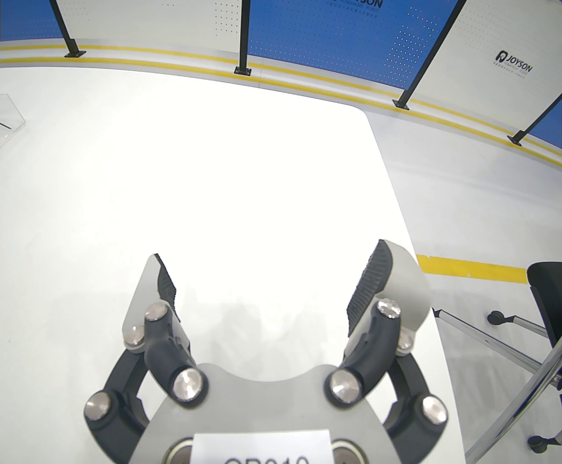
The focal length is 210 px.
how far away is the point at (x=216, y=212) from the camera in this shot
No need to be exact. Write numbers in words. Two hundred thirty-four millimetres
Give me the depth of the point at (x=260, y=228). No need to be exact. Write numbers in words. Two hundred twenty-nine millimetres
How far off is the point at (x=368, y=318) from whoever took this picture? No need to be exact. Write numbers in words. Seventy-four millimetres
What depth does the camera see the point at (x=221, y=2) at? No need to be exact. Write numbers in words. One thousand four hundred three millimetres
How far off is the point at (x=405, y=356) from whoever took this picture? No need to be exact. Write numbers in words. Seventy-seven millimetres
